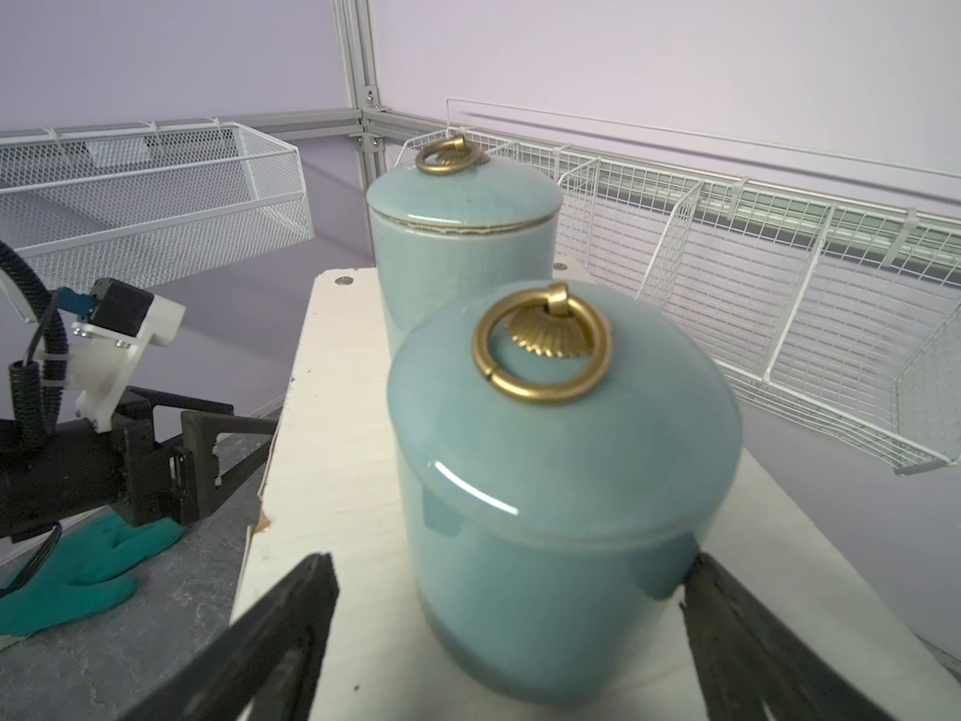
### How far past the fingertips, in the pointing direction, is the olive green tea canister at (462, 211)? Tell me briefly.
8.3 centimetres from the fingertips.

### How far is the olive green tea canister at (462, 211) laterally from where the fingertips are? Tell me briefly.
1.6 centimetres left.

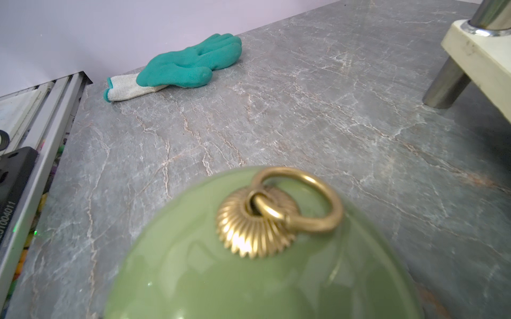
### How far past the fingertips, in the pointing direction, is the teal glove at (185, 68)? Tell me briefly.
22.9 centimetres from the fingertips.

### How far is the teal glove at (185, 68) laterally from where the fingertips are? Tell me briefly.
10.9 centimetres left.

